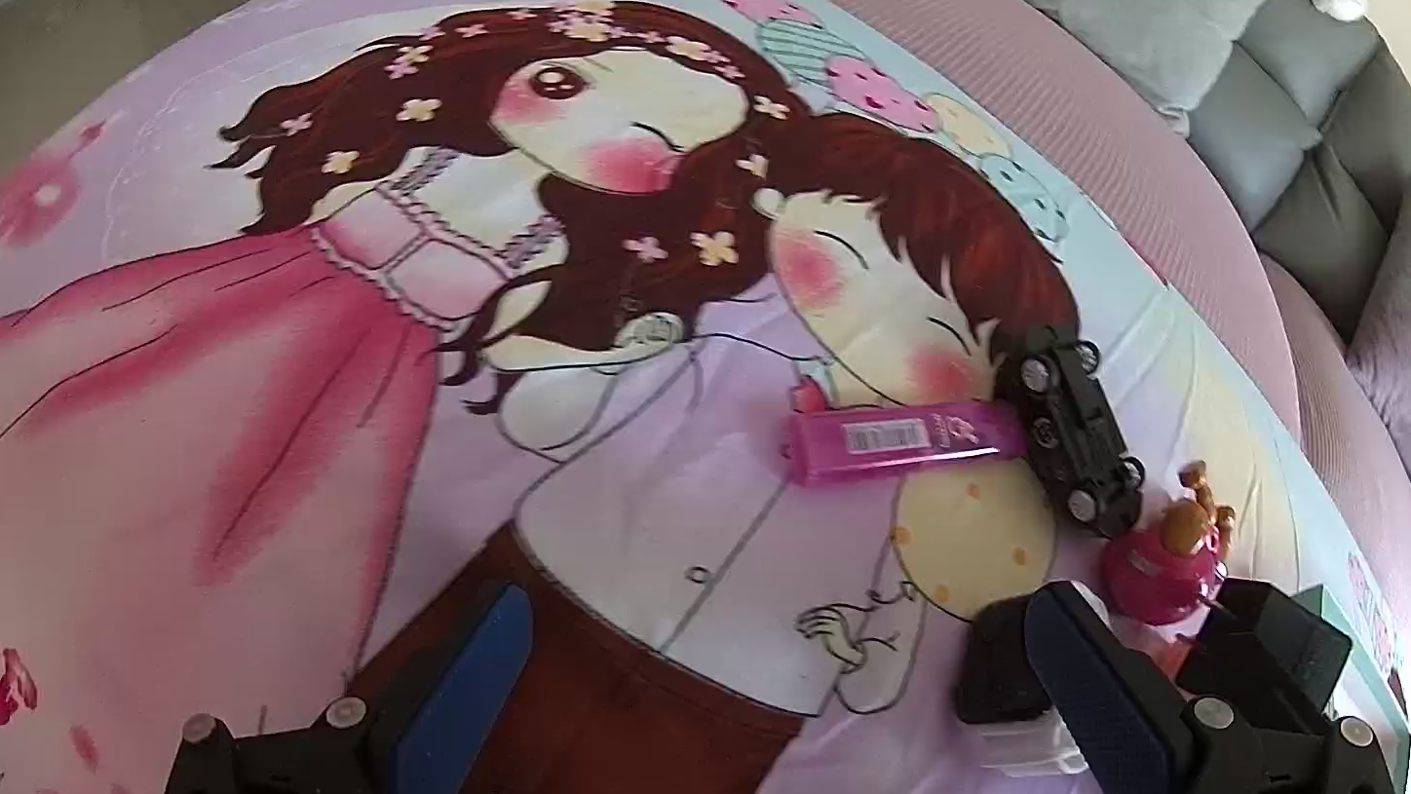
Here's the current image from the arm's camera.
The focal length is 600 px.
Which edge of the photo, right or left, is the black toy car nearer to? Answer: Right
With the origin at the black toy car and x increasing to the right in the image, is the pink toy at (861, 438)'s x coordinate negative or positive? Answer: Negative
